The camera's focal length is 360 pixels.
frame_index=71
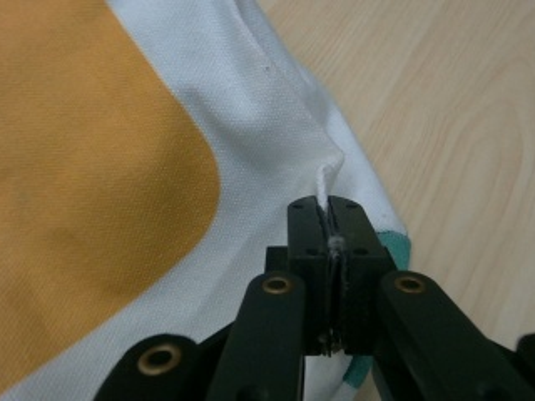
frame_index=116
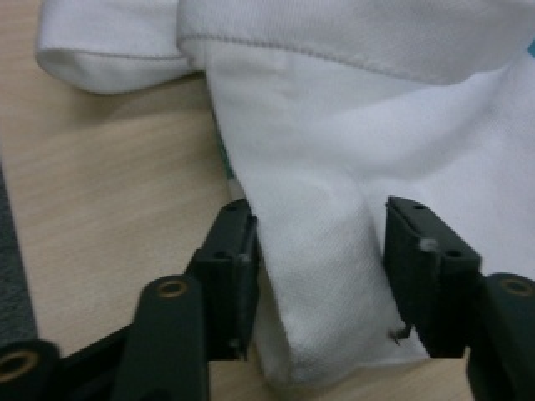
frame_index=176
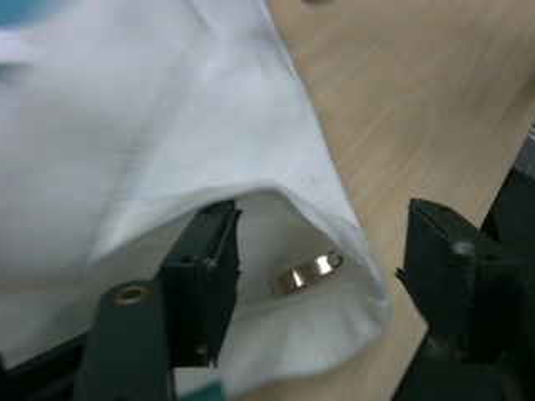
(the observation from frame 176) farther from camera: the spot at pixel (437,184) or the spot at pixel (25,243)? the spot at pixel (437,184)
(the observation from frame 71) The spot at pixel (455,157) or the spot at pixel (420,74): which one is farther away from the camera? the spot at pixel (420,74)
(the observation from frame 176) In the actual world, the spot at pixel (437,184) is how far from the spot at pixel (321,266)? 8.4 centimetres
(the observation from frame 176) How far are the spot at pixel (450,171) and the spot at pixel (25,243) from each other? 19.9 centimetres
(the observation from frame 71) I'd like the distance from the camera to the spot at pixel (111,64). 16.7 centimetres
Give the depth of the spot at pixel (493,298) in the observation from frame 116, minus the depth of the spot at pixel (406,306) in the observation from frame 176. -9.5 centimetres
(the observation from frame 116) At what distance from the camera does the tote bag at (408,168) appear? 13.3 centimetres
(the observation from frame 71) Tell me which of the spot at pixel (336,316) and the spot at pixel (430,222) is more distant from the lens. the spot at pixel (430,222)
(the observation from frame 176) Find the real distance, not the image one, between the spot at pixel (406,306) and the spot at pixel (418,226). 8.2 centimetres
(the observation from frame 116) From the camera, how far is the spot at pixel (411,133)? 13.7 centimetres
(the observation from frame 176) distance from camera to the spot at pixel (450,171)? 19.6 centimetres
